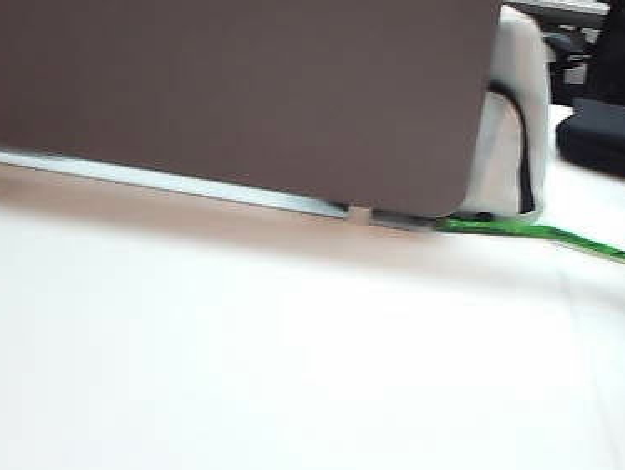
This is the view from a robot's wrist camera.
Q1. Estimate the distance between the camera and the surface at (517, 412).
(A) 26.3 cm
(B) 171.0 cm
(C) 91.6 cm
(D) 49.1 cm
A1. D

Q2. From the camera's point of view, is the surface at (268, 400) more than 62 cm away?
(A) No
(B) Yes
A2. A

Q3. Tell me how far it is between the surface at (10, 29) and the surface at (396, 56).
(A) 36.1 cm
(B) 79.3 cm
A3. A

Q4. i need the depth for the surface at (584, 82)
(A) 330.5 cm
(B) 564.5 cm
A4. A

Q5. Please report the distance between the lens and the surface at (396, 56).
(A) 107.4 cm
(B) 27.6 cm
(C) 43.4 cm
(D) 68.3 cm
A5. D

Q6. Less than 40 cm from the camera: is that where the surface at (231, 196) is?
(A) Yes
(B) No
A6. B

